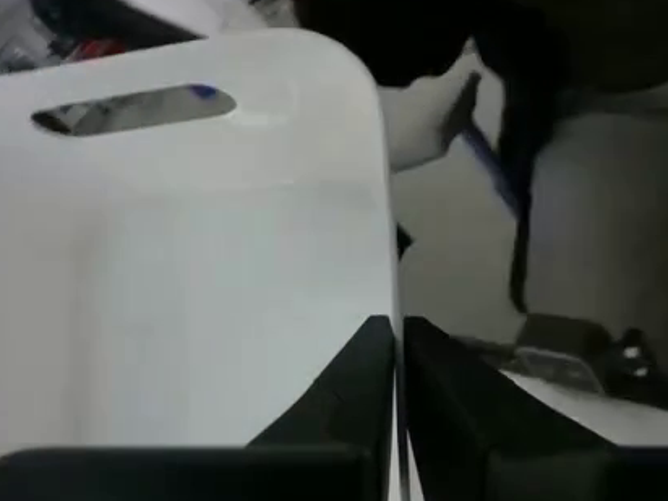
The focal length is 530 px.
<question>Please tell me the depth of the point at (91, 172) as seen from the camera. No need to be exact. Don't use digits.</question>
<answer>nineteen centimetres</answer>
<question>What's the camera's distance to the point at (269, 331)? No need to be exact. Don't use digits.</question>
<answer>nineteen centimetres</answer>
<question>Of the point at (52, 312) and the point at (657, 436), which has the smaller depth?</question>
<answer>the point at (52, 312)</answer>
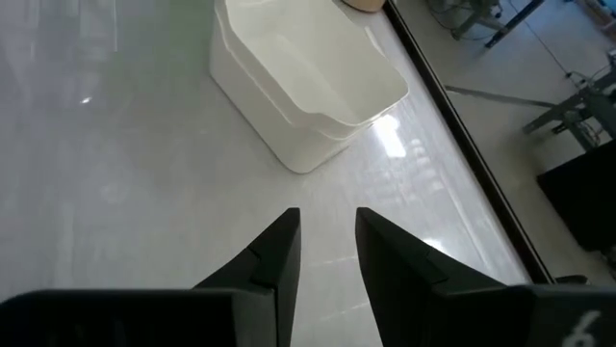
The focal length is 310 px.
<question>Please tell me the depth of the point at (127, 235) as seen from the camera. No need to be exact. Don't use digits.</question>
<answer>twenty-five centimetres</answer>
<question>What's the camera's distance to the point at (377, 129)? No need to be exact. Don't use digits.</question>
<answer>forty-six centimetres</answer>
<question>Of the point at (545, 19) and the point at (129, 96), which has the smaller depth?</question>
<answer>the point at (129, 96)</answer>
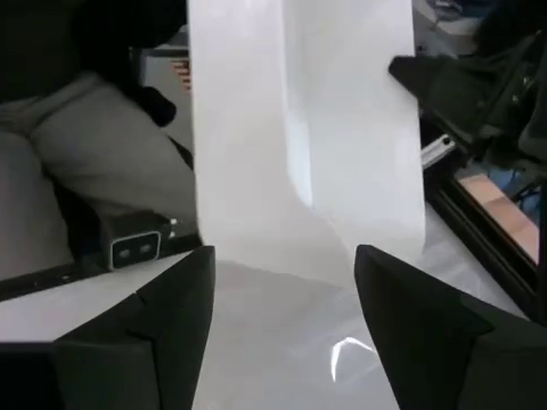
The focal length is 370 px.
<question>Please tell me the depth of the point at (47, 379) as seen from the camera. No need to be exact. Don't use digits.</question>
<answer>three centimetres</answer>
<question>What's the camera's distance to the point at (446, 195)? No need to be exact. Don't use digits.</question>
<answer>fifty-eight centimetres</answer>
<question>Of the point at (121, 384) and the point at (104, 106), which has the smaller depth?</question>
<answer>the point at (121, 384)</answer>
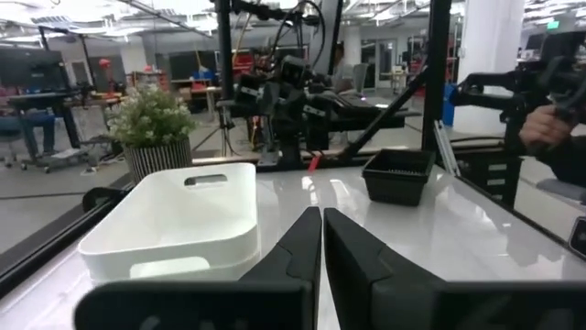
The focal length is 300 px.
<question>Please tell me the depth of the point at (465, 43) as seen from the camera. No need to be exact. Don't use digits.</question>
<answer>two hundred ninety-seven centimetres</answer>
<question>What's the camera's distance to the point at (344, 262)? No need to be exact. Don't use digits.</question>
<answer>seven centimetres</answer>
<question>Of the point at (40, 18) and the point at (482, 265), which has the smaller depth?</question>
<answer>the point at (482, 265)</answer>
